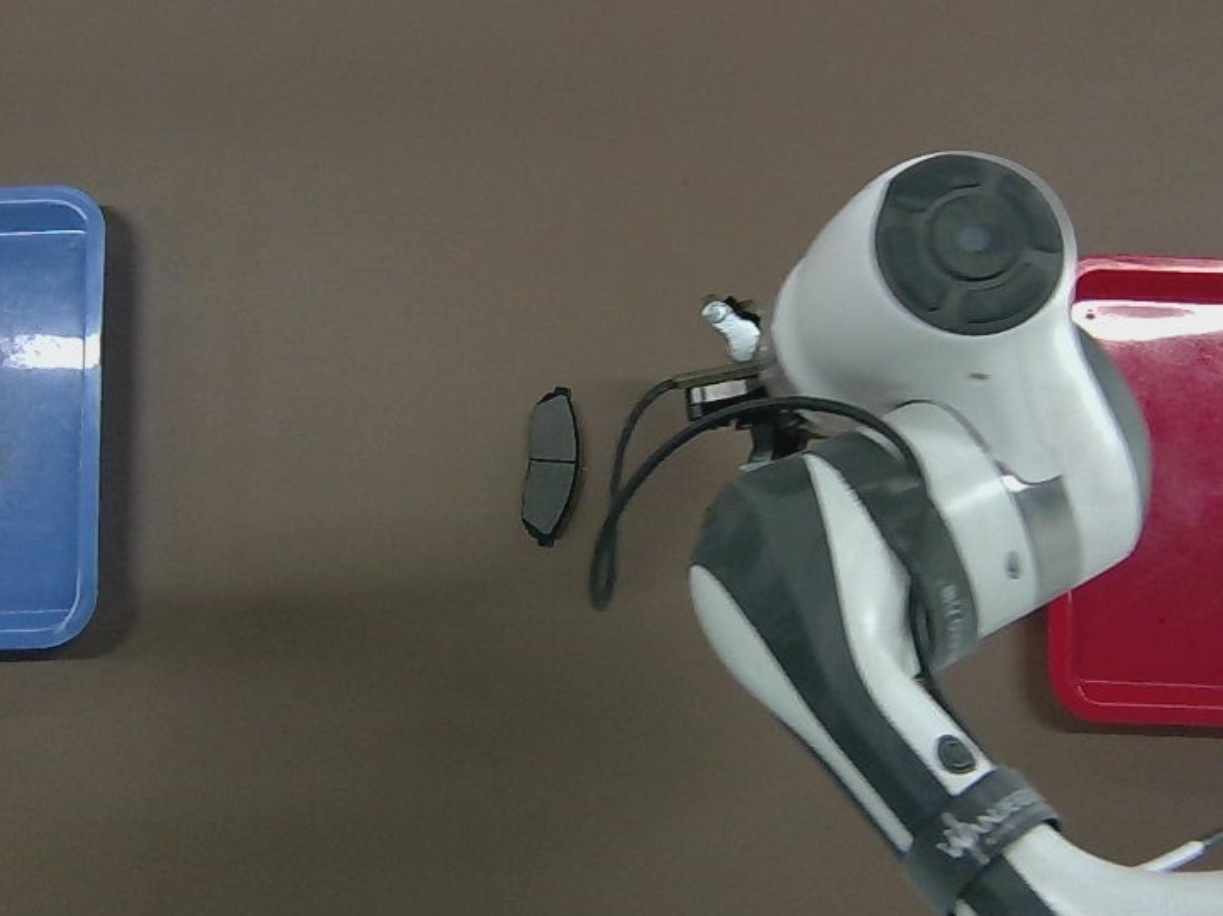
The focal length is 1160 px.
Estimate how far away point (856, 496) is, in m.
0.42
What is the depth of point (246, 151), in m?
0.88
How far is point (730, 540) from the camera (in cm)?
42.7
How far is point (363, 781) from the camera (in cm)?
83.6
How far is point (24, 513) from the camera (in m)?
0.84
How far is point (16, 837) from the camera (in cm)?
81.6
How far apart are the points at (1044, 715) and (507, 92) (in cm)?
60.9
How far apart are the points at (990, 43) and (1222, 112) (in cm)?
18.3
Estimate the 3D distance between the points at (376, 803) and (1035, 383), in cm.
61.0
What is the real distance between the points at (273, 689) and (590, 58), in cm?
52.6
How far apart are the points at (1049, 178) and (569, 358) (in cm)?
38.7
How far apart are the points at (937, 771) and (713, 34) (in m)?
0.66
